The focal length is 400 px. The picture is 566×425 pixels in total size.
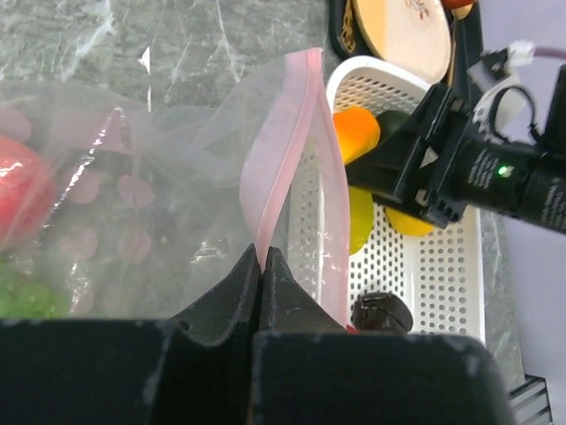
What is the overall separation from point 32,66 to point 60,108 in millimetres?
46

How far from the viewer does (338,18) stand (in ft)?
1.60

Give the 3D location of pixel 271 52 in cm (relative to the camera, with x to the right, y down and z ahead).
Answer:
(-1.3, -17.6, 43.2)

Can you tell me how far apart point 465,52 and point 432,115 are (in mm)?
440

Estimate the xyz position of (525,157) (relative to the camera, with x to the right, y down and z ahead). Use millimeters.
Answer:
(183, -42, 296)

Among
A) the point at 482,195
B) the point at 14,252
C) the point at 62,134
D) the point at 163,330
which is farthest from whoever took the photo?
the point at 482,195

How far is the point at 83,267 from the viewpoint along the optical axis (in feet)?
0.93

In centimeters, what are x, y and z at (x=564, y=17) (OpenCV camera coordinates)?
(45.8, -31.7, 63.4)

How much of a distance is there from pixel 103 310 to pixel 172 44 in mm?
243

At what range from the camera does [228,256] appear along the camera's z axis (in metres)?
0.32

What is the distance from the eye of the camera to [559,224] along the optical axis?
28.1cm

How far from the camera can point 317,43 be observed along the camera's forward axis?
1.554 feet

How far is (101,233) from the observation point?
0.938 feet

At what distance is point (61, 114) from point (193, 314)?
263mm

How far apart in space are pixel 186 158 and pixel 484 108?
0.25 meters

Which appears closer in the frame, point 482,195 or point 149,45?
point 482,195

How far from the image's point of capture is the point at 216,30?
395mm

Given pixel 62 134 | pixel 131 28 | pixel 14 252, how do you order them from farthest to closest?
1. pixel 131 28
2. pixel 62 134
3. pixel 14 252

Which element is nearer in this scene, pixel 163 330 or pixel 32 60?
pixel 163 330

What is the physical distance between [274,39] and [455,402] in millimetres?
456

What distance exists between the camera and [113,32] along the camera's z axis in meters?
0.34

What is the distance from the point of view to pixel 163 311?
1.025 ft
